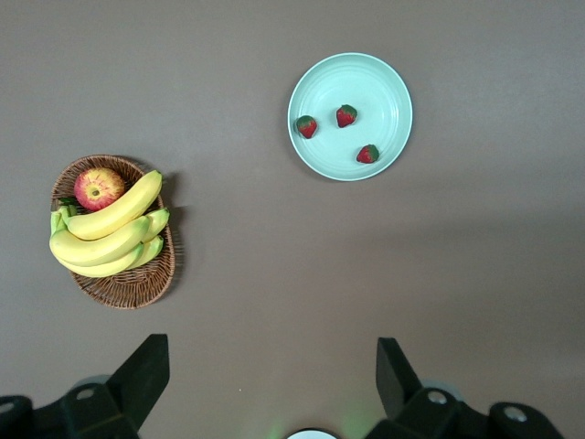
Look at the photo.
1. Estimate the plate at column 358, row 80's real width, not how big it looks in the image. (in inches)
Roughly 7.8 in.
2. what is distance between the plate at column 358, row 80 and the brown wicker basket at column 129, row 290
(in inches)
Roughly 21.7 in.
